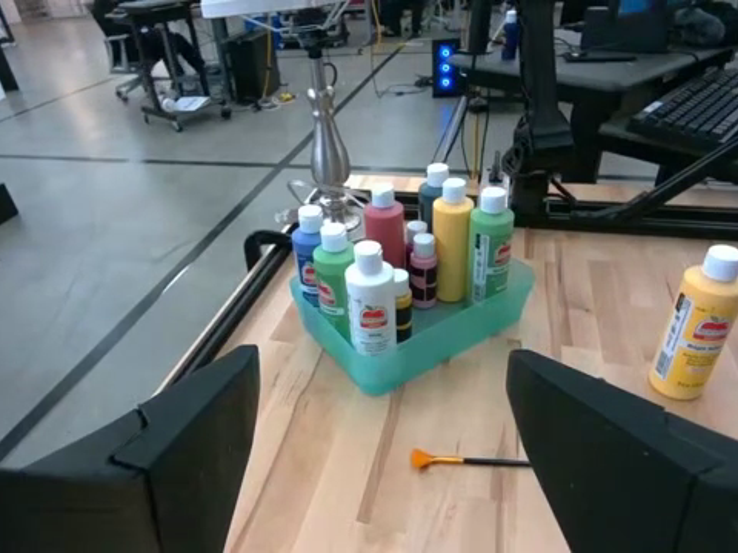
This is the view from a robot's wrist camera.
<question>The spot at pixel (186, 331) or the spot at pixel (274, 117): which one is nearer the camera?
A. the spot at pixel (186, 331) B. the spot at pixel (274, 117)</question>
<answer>A</answer>
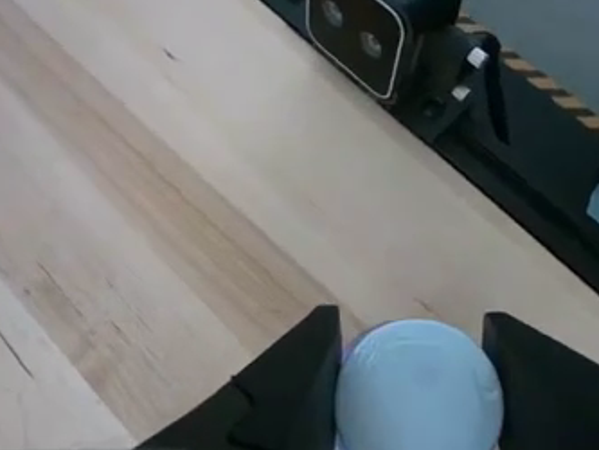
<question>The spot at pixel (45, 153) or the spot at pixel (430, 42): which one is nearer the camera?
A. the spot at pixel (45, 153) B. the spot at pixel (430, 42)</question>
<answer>B</answer>
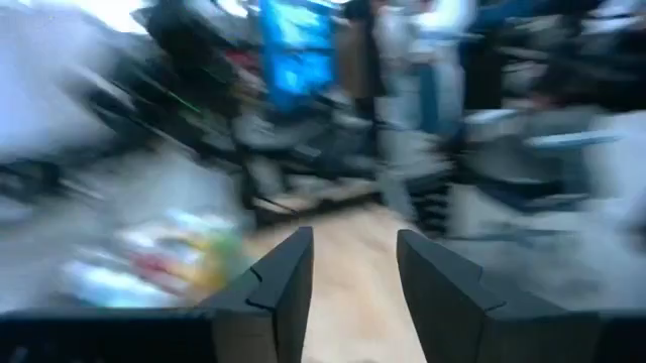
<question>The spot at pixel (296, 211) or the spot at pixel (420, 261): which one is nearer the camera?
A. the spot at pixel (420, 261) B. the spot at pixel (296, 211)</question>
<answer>A</answer>
